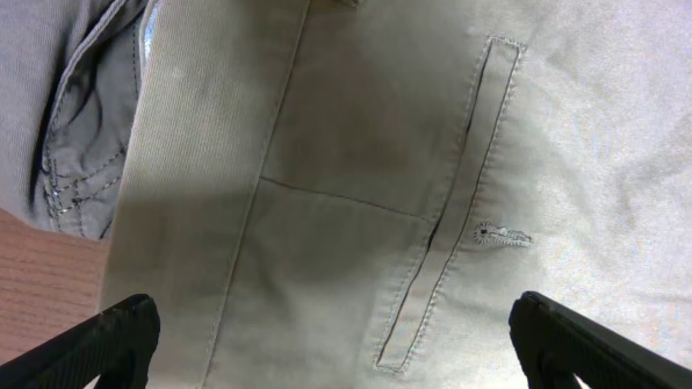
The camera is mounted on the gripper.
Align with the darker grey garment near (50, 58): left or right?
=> Left, as far as I can tell.
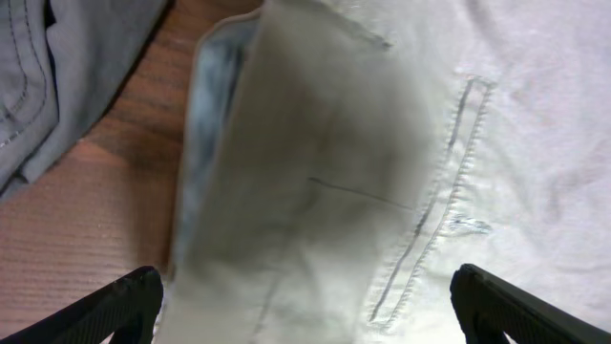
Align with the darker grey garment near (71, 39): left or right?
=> Left, as far as I can tell.
